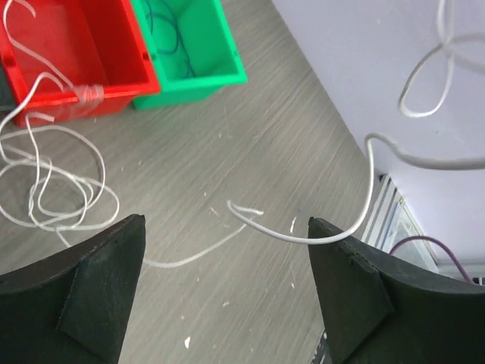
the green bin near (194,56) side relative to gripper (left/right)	left
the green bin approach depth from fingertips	32 cm
